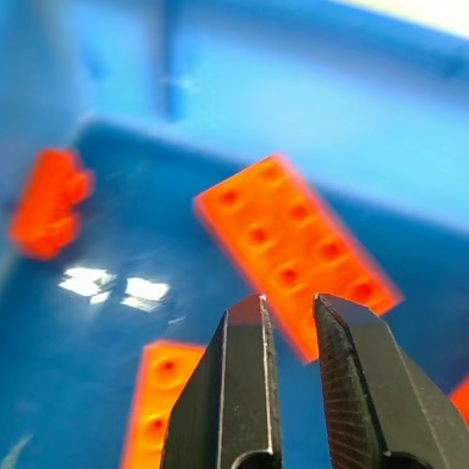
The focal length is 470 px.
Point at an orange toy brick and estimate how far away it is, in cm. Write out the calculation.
Pixel: (270, 223)
Edges: (252, 282), (336, 221)
Span in pixels = sqrt((336 - 252)^2 + (282 - 221)^2) = 104 px
Real span ≈ 3.3 cm
Depth = focal length * real span / span in pixels = 470 * 3.3 / 104 = 14.9 cm
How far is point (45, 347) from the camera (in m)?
0.144
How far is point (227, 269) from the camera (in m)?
0.159
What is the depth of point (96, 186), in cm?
16.6
